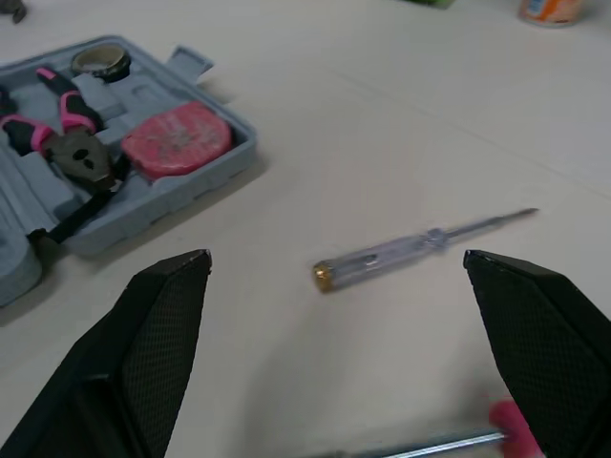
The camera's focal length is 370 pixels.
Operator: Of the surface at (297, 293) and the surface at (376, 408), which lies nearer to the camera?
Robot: surface at (376, 408)
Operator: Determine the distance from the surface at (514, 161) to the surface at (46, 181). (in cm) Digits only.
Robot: 27.5
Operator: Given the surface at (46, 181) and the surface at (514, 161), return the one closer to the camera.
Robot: surface at (46, 181)
